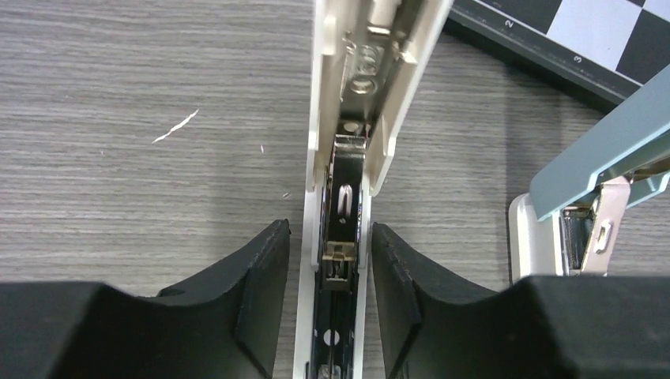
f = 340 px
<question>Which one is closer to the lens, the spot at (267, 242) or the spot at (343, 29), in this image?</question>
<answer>The spot at (343, 29).</answer>
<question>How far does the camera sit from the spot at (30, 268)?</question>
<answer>About 14.9 centimetres.</answer>
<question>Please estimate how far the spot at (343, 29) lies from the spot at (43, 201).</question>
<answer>About 15.9 centimetres.</answer>
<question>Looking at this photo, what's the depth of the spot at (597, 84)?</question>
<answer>About 15.4 centimetres.</answer>
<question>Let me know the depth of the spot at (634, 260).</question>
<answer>About 16.6 centimetres.</answer>
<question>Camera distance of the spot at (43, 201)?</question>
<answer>About 15.3 centimetres.</answer>
